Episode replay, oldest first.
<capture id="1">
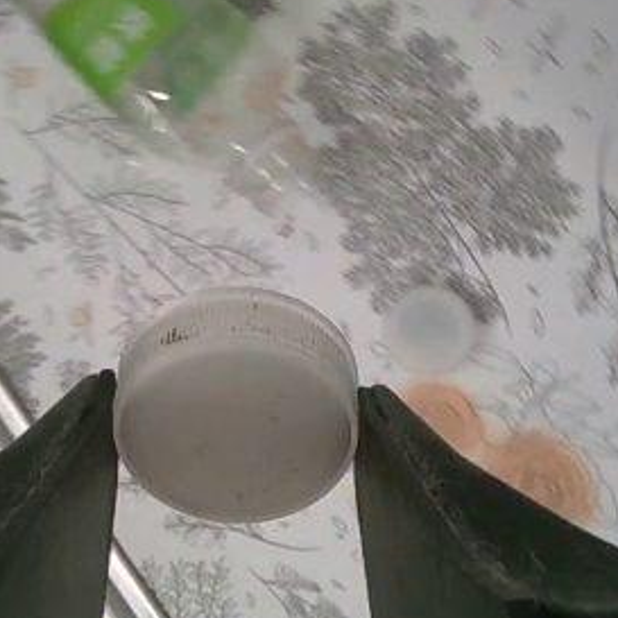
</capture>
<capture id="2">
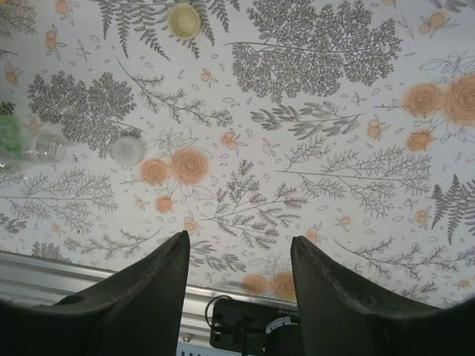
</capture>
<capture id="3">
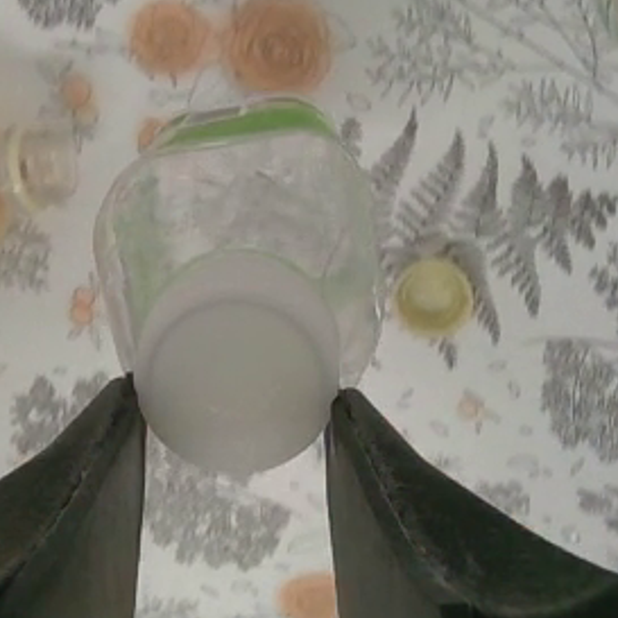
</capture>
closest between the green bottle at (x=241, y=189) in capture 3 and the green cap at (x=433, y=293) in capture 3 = green bottle
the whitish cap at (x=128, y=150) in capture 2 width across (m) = 0.037
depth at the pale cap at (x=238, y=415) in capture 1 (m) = 0.133
